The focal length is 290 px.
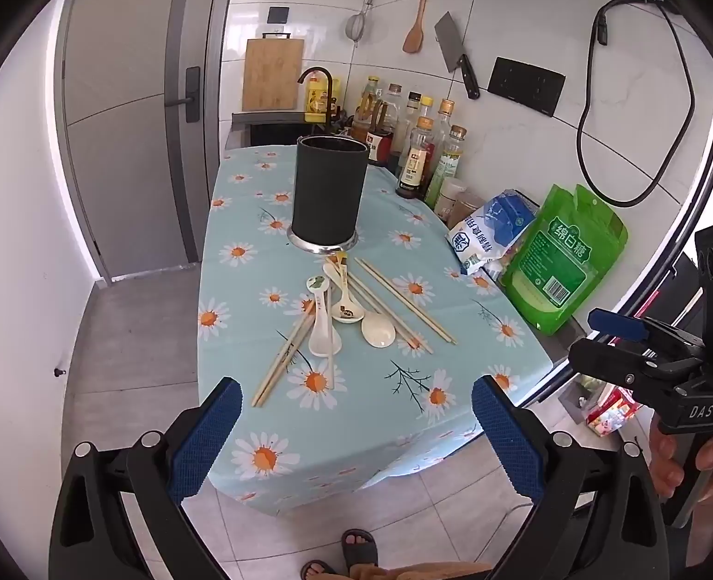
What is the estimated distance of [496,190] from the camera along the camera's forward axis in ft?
1.681

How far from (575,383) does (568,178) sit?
158.5 cm

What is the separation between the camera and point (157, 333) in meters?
1.233

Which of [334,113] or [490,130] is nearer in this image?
[490,130]

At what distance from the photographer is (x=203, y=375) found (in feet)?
0.882

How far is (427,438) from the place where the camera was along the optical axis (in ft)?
0.982

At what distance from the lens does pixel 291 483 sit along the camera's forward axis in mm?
249

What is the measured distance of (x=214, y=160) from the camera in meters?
1.206

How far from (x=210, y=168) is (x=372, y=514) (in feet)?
5.668

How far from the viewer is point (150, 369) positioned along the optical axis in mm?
1088

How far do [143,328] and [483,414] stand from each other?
1.672m

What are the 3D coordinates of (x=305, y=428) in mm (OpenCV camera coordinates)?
(-49, 134, 251)

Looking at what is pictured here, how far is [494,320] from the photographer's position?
1.325ft

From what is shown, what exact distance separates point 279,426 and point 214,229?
0.361 m

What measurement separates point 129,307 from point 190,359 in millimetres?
610

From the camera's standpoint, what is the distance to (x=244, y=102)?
1.029 m

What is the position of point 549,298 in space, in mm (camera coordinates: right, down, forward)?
(307, 11, 380)

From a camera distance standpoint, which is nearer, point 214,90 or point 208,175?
point 214,90

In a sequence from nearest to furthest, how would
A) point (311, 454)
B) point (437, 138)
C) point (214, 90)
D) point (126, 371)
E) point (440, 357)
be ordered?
point (311, 454) < point (440, 357) < point (437, 138) < point (214, 90) < point (126, 371)

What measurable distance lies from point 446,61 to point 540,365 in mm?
711

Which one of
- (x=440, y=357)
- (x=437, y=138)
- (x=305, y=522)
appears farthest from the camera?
(x=305, y=522)

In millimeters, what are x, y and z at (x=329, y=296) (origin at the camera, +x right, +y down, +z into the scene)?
(-35, 9, 372)

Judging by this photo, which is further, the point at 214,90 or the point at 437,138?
the point at 214,90
